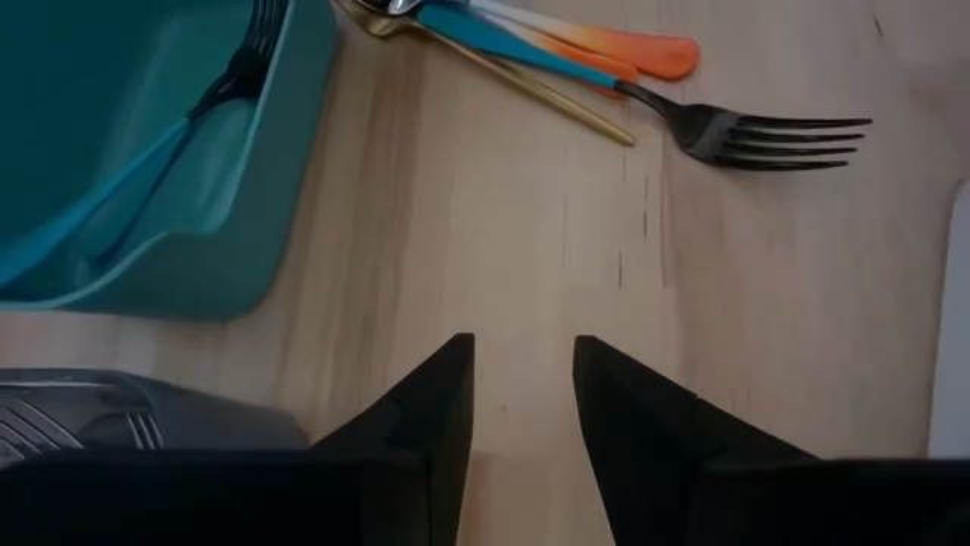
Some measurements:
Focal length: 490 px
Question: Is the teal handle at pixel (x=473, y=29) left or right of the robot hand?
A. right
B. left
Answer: B

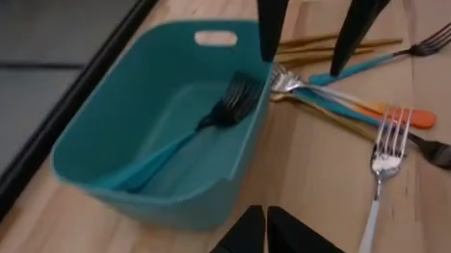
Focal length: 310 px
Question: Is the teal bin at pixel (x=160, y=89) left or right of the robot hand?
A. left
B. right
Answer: A

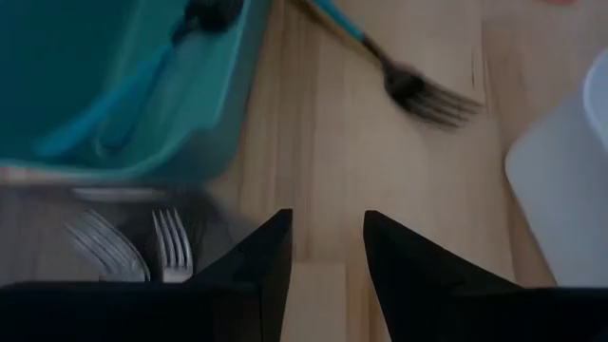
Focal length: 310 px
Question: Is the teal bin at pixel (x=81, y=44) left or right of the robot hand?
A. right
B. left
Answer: B

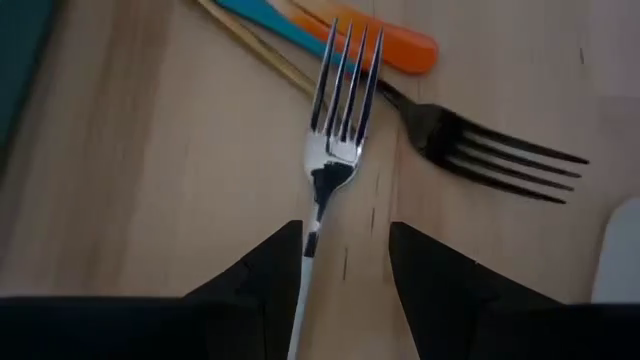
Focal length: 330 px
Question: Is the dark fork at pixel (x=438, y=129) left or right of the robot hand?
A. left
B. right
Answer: B

